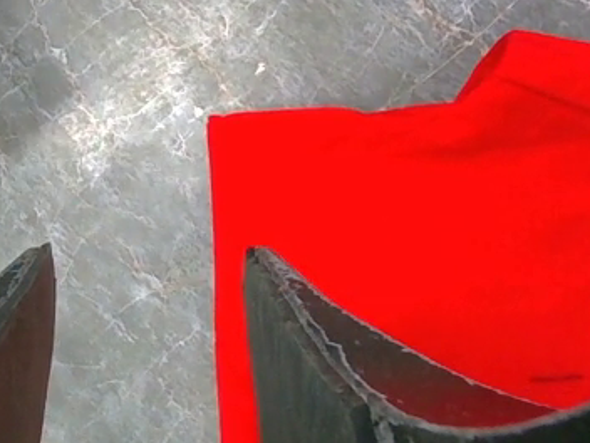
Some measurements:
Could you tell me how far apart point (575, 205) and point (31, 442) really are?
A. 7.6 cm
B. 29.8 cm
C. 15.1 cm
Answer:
C
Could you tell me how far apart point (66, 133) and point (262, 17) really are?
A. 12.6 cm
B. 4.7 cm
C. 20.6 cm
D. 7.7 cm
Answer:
D
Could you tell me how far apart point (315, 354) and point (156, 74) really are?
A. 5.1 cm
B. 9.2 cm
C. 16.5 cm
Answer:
C
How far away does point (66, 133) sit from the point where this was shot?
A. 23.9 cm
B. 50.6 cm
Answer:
A
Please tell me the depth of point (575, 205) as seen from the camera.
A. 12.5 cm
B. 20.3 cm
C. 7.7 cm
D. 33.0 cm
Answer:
B
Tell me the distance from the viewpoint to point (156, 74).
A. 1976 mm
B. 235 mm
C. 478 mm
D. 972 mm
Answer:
B
